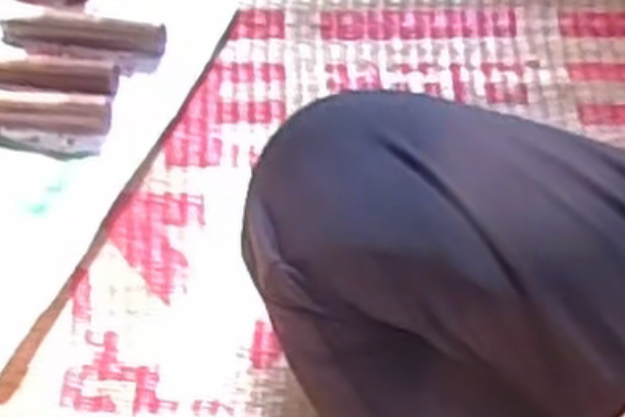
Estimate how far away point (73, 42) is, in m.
0.69
